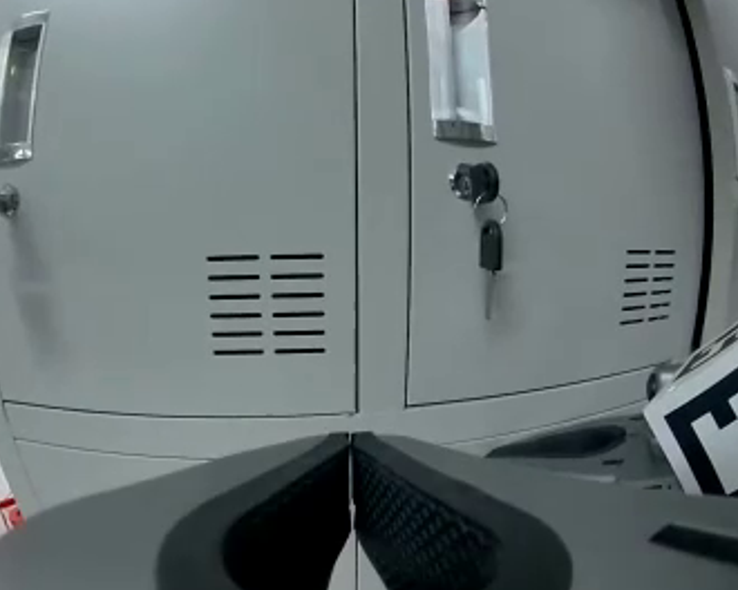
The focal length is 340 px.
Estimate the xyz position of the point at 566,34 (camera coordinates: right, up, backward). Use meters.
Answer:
(0.147, 0.185, -0.186)

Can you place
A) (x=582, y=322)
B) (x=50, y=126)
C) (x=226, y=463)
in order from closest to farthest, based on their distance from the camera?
(x=226, y=463) < (x=50, y=126) < (x=582, y=322)

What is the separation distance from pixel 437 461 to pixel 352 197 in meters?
0.14

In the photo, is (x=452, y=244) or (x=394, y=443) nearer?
(x=394, y=443)

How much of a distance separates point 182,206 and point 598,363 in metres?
0.31

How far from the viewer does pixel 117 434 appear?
0.18 metres

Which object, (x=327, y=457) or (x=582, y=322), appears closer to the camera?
(x=327, y=457)

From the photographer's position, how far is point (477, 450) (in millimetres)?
230

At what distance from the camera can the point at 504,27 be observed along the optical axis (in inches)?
7.03

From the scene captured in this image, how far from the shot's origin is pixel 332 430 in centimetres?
20.7

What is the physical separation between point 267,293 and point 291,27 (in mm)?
157

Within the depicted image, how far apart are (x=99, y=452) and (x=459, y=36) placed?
0.37 m

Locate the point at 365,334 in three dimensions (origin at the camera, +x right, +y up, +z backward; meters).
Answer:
(-0.002, -0.023, -0.199)

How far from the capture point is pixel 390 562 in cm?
8.7

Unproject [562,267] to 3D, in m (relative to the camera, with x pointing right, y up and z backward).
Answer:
(0.133, 0.018, -0.216)

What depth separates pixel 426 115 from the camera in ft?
0.59

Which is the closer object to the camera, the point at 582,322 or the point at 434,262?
the point at 434,262

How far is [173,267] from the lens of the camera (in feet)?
0.57

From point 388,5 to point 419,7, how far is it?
0.066 feet

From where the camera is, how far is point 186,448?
0.19 metres

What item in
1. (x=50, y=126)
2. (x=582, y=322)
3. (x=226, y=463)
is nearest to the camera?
(x=226, y=463)

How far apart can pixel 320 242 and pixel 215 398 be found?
0.12 m

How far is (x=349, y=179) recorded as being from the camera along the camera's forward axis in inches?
7.13
